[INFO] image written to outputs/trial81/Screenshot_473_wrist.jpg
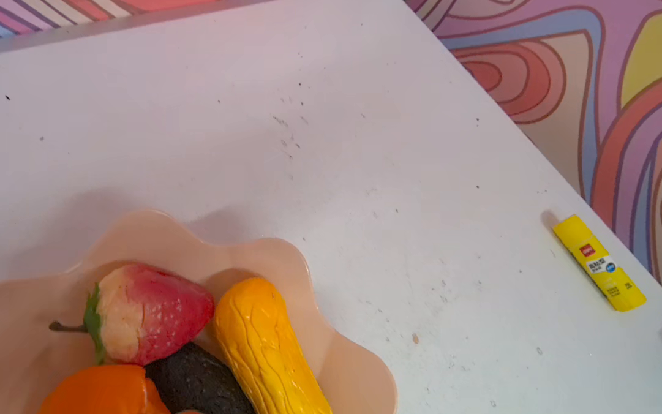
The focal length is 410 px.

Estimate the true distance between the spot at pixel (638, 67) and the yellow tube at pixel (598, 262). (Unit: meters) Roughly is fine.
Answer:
0.22 m
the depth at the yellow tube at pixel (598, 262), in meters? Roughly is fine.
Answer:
0.48 m
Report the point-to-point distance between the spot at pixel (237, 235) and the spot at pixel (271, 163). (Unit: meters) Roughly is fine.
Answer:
0.08 m
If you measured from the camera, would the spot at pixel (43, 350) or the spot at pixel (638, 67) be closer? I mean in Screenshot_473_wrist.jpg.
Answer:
the spot at pixel (43, 350)
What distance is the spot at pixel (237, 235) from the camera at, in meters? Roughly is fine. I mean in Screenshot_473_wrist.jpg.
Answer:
0.34 m
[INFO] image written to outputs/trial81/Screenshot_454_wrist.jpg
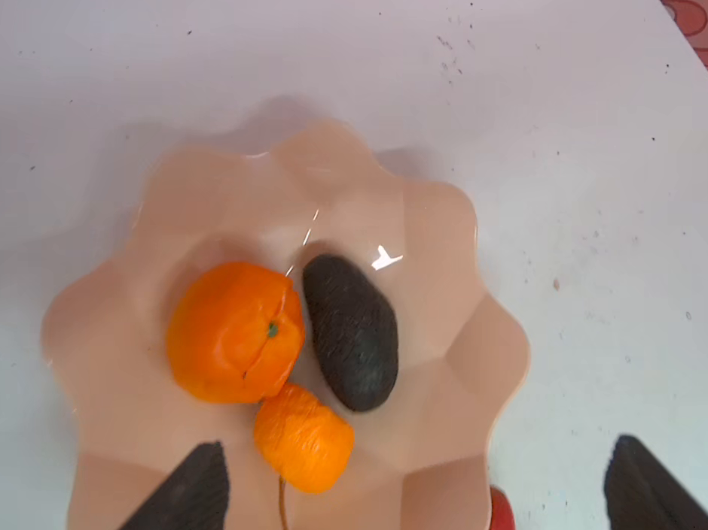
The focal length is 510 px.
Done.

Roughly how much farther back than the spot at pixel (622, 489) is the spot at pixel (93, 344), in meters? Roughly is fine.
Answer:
0.19 m
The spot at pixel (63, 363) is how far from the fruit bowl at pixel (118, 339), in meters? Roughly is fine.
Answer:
0.03 m
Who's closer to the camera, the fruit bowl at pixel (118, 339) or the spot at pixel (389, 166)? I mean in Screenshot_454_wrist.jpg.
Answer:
the fruit bowl at pixel (118, 339)
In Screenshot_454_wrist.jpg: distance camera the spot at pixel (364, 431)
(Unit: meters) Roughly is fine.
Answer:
0.33 m
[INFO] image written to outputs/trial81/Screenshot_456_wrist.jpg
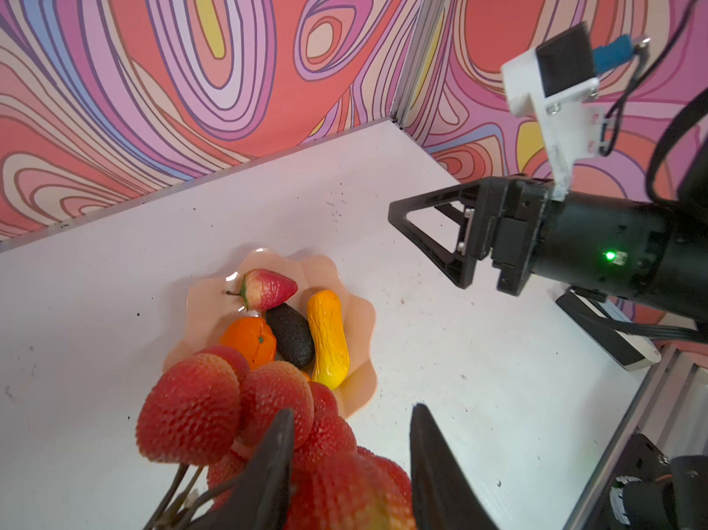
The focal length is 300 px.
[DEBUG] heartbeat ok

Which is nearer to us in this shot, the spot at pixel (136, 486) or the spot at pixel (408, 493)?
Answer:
the spot at pixel (408, 493)
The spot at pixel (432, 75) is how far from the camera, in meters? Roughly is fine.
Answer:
0.71 m
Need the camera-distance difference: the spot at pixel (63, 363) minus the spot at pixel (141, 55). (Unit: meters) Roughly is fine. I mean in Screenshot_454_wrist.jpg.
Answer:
-0.12 m
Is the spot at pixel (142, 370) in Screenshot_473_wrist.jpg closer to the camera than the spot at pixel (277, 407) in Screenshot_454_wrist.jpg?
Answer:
yep
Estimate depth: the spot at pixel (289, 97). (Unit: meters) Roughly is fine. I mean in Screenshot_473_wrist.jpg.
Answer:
0.44 m
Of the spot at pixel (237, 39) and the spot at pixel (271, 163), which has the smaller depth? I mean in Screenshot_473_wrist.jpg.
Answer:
the spot at pixel (271, 163)
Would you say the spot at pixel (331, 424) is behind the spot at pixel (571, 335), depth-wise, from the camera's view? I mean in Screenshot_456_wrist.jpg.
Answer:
nope
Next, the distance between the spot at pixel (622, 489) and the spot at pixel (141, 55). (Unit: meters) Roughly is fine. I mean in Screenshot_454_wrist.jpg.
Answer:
0.40 m
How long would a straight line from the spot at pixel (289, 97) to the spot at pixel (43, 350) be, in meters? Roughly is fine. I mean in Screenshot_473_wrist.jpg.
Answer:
0.32 m
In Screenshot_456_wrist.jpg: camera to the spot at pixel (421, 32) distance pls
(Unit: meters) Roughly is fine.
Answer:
0.67 m
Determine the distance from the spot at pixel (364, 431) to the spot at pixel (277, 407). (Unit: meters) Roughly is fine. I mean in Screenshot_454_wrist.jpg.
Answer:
0.07 m
